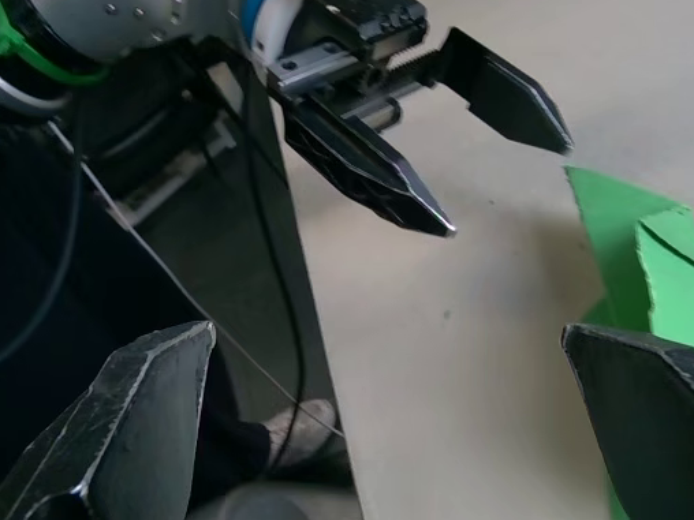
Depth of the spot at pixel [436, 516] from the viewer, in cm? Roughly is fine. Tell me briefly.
17 centimeters, roughly.
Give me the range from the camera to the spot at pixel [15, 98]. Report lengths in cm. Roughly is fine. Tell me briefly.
Its depth is about 25 centimeters.
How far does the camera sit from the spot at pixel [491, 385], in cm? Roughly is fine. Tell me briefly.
Estimated at 20 centimeters.
